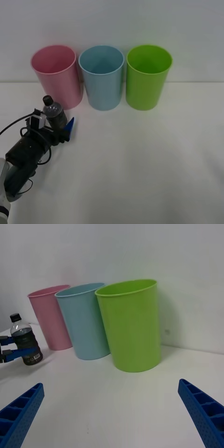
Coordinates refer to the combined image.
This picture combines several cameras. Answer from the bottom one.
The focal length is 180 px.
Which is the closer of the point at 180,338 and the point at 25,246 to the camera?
the point at 180,338

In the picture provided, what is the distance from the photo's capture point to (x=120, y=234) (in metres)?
0.524

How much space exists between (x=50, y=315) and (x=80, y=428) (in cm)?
39.9

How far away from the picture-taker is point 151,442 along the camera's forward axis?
32.5 centimetres

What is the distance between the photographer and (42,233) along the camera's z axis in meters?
0.708

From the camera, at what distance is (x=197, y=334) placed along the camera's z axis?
52.7 cm

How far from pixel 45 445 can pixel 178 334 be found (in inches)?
17.79

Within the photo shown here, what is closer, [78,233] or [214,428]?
[214,428]

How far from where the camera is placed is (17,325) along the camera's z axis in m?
0.599

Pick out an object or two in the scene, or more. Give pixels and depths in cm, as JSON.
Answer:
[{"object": "bottle", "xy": [25, 340], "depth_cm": 59.9}]

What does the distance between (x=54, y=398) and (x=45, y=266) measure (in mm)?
566

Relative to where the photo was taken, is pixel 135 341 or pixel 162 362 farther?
pixel 162 362

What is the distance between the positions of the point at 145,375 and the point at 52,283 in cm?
56.6

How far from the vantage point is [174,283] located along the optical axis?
1.642ft

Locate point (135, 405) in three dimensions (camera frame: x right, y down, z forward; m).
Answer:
(0.051, 0.154, 0.404)

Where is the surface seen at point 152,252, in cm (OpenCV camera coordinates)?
(11.0, -22.8, 49.6)

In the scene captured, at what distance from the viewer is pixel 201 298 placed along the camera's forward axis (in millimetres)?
479

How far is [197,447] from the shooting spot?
0.302m
